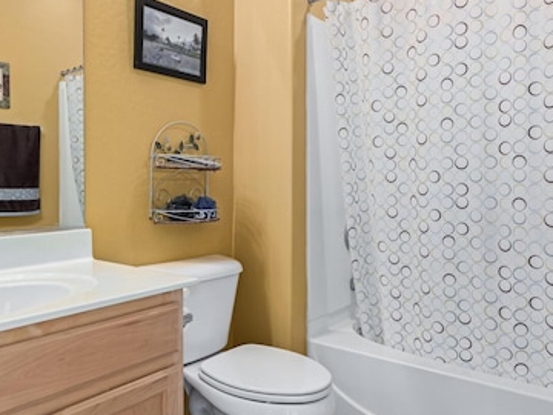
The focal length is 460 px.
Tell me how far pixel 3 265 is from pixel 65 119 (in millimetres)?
497

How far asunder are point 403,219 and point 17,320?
1383 mm

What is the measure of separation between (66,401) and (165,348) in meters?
0.26

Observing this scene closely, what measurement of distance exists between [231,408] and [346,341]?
0.67 m

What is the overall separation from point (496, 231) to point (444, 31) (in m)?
0.76

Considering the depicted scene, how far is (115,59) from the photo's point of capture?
1654 millimetres

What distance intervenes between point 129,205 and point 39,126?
16.0 inches

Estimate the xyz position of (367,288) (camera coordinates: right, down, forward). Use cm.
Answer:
(41, 36, 205)

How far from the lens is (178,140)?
74.3 inches

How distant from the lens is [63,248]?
150 cm

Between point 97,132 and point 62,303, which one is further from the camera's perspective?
point 97,132

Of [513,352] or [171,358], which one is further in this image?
[513,352]

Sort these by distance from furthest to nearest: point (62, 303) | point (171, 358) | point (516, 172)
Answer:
point (516, 172) → point (171, 358) → point (62, 303)

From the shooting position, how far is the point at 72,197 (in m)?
1.56

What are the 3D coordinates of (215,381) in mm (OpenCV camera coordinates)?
(-198, 571, 1544)

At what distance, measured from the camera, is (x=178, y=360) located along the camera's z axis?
1.25 meters

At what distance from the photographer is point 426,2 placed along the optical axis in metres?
1.72

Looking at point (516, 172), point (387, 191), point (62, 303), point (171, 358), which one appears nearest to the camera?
point (62, 303)

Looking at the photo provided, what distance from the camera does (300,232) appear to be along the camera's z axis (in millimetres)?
2026

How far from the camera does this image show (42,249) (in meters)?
1.45

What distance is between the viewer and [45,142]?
4.91 ft

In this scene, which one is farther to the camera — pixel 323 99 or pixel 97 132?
pixel 323 99

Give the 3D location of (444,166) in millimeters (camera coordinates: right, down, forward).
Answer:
(637, -156, 1714)
